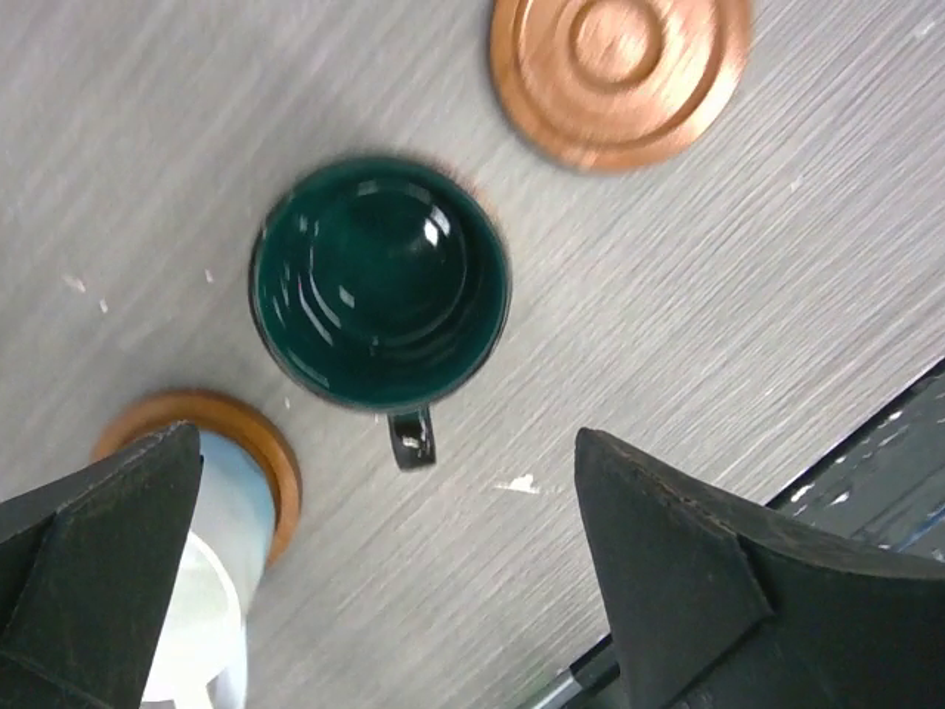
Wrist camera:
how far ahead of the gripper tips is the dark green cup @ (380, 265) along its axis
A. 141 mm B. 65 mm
A
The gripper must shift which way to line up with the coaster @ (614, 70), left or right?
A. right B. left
A
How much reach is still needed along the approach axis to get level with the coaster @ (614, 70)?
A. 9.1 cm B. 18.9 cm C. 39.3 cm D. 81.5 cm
B
